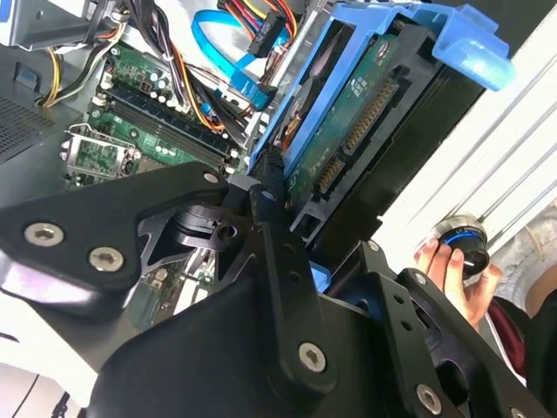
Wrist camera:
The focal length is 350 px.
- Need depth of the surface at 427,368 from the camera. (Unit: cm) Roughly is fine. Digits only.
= 7
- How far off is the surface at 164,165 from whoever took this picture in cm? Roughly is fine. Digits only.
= 40
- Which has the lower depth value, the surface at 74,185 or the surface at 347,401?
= surface at 347,401
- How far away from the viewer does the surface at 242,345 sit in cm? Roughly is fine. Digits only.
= 7
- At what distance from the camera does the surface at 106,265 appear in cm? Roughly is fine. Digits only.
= 6
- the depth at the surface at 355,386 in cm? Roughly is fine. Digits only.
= 7
